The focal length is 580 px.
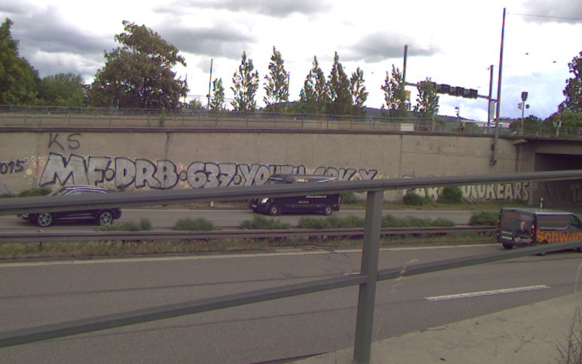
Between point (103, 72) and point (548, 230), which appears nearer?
point (548, 230)

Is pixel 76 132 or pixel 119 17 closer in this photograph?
pixel 76 132

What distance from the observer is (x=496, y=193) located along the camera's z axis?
2309 inches

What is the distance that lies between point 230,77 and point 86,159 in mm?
29177

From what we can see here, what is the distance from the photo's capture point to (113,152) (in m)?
34.2

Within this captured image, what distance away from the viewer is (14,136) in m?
30.5

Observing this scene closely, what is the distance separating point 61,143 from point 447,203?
106ft

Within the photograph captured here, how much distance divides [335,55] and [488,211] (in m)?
43.2

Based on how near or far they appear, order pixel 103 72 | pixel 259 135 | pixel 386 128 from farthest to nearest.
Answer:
pixel 386 128 → pixel 103 72 → pixel 259 135

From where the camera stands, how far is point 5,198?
1131 inches

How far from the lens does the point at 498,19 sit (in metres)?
56.9

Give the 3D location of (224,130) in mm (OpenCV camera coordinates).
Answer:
(-4547, -3373, 39052)

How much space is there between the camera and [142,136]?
35.2m

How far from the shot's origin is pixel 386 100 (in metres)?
66.1

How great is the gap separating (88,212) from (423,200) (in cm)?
3156

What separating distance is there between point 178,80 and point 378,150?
57.4 feet

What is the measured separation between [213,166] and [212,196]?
74.3 inches

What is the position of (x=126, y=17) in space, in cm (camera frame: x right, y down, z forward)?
(-1299, -1244, 4362)

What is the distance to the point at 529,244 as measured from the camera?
29.8 m

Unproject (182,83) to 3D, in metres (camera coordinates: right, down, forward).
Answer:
(-8.93, -7.74, 46.35)

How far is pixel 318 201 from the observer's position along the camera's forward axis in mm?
37476

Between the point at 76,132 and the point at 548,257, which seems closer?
the point at 548,257

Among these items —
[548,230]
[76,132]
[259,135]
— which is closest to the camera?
[548,230]
